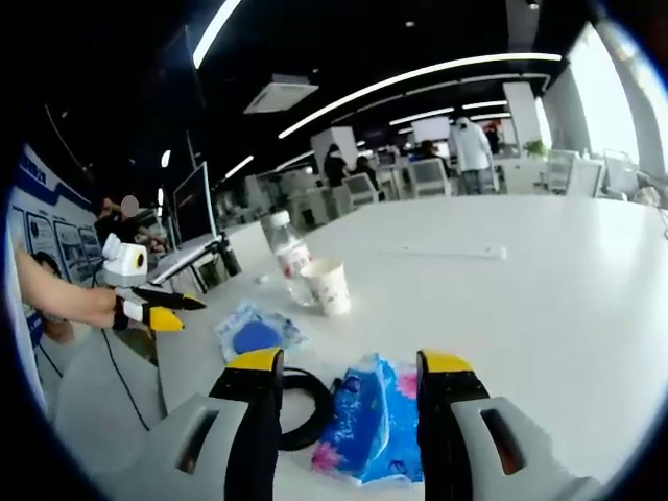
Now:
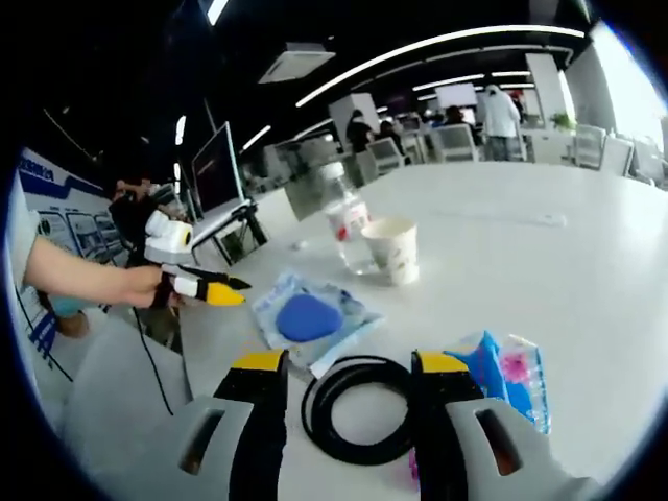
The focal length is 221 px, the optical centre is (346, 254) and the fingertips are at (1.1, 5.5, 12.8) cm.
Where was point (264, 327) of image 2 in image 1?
[223, 346]
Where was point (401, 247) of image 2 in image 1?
[328, 285]
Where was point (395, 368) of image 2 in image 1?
[312, 379]
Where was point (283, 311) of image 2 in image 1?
[239, 333]
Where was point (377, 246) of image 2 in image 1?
[310, 283]
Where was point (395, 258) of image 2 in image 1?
[324, 293]
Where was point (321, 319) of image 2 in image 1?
[267, 341]
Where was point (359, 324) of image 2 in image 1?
[291, 344]
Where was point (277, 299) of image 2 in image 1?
[236, 323]
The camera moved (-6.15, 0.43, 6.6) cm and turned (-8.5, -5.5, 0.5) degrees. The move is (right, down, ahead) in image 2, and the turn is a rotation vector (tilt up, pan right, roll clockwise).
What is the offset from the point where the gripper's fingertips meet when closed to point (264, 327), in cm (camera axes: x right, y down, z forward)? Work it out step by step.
In image 1: (223, 346)
Lens distortion: too large to triangulate
Depth by eye ≈ 28.8 cm
Right of the camera ≈ -11.7 cm
Down from the camera ≈ 10.3 cm
From the fingertips = (right, down, depth) - fingertips = (-11.7, 10.3, 28.8) - (1.1, 5.5, 12.8) = (-12.8, 4.8, 16.0) cm
Between the fingers? no
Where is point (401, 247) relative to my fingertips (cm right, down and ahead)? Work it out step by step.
In image 1: (328, 285)
Lens distortion: small
Corrected for the turn = (328, 285) rotated by (8.5, 5.5, -0.5) degrees = (349, 252)
Shift in x = 349 - 401 = -52 px
Pixels from centre = 349 - 346 = 3 px
Depth = (focal length * move right - pixels from centre * move ahead) / shift = (221 * (-6.15) - 3 * 6.6) / (-52) = (-1359.15 - 19.8) / (-52) = -1378.95 / (-52) = 26.5 cm
Right of the camera = (x - centre x) * depth / focal length = (401 - 346) * 26.5 / 221 = 6.6 cm
Down from the camera = (y - centre y) * depth / focal length = (247 - 254) * 26.5 / 221 = -0.8 cm
From the fingertips = (right, down, depth) - fingertips = (6.6, -0.8, 26.5) - (1.1, 5.5, 12.8) = (5.5, -6.3, 13.7) cm
Between the fingers? no
